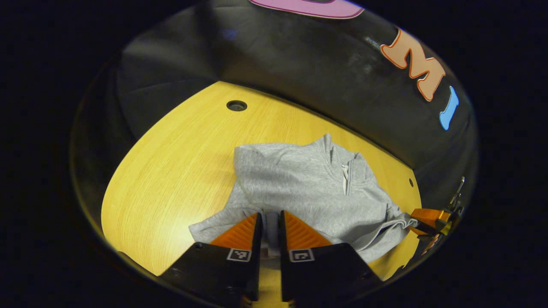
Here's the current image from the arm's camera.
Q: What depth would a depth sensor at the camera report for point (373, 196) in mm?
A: 228 millimetres
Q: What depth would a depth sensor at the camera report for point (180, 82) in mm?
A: 287 millimetres
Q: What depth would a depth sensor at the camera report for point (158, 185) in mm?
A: 156 millimetres
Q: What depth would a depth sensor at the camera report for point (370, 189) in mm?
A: 232 millimetres
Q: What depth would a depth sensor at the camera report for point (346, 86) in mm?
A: 272 millimetres
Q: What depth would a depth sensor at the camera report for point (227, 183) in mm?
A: 200 millimetres
